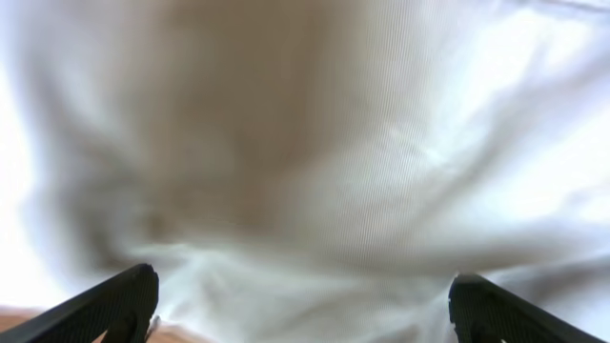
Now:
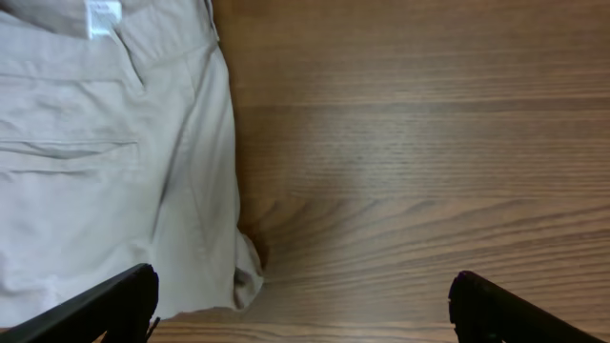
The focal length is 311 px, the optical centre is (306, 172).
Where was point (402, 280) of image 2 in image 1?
out of view
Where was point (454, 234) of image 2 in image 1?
out of view
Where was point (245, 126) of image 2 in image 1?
out of view
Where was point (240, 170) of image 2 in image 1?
out of view
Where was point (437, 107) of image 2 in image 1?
out of view
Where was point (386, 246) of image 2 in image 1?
out of view
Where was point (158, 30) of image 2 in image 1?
out of view
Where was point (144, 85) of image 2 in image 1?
out of view
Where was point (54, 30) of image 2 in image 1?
out of view
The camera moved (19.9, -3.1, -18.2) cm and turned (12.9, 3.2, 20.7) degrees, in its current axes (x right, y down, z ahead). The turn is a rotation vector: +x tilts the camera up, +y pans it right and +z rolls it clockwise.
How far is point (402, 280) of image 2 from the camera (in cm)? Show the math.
In image 1: out of view, so can't triangulate
Estimated depth ≈ 30.0 cm
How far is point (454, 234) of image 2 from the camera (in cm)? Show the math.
In image 1: out of view, so can't triangulate
Estimated depth ≈ 29.6 cm
